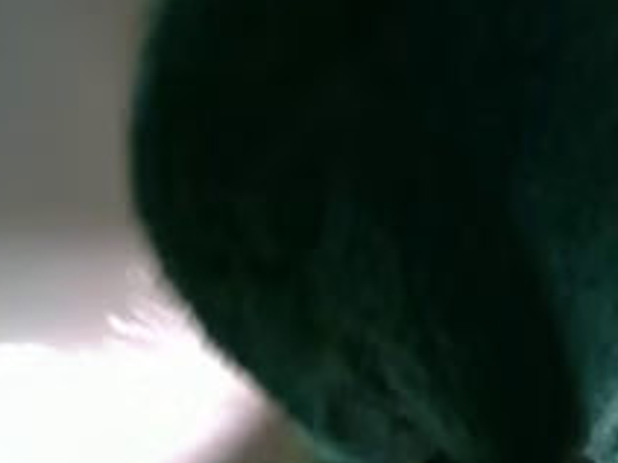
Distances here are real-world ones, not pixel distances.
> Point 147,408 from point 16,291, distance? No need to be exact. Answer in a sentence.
A straight line from point 147,408 to point 16,291 would be 2 cm long.
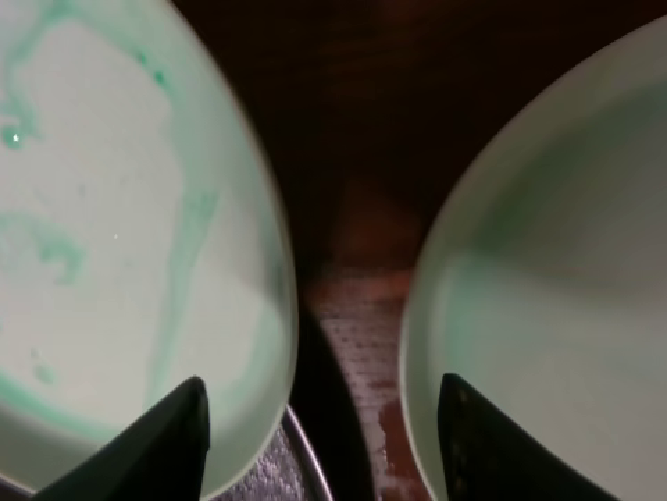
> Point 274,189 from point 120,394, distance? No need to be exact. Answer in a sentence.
A straight line from point 274,189 to point 120,394 would be 10 cm long.
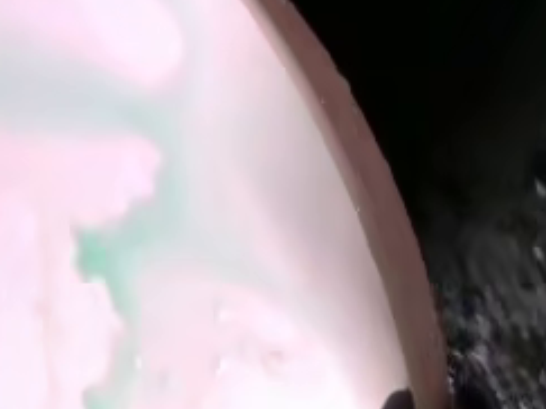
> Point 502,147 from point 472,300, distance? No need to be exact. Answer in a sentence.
A straight line from point 502,147 to point 472,300 would be 4 cm long.
